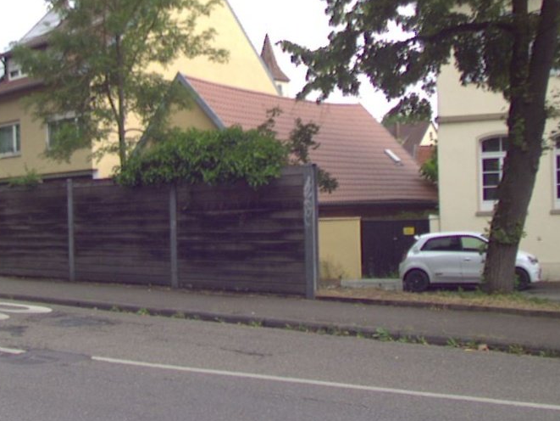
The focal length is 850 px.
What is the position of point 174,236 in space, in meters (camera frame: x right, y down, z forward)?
(-1.95, 0.46, 15.27)

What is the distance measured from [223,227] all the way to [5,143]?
83.1 feet

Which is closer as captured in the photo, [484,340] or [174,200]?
[484,340]

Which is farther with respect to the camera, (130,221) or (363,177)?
(363,177)

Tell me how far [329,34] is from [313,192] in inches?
155

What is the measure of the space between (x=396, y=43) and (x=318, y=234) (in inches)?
173

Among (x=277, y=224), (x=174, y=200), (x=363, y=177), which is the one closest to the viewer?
(x=277, y=224)

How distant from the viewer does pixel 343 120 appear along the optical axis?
3769 cm

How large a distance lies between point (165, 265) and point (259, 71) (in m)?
26.6

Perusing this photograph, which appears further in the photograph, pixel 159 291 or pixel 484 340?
pixel 159 291

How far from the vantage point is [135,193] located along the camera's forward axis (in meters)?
15.9

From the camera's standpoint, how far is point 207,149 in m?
14.3

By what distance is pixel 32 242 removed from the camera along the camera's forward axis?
59.0 feet

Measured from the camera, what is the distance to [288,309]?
1239 centimetres

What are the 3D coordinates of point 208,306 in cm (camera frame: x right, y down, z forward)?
(-113, 143, 1299)

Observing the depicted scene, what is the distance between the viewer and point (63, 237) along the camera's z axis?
17.3 metres

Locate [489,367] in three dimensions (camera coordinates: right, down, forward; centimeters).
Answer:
(202, 149, 866)

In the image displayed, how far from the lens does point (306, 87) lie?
14869 millimetres

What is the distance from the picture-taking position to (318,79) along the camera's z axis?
15255 millimetres

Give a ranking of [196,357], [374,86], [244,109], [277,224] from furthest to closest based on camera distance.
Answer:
[244,109] → [374,86] → [277,224] → [196,357]

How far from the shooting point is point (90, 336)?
36.0ft

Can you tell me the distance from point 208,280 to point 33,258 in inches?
208

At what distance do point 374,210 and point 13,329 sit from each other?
21.2 metres
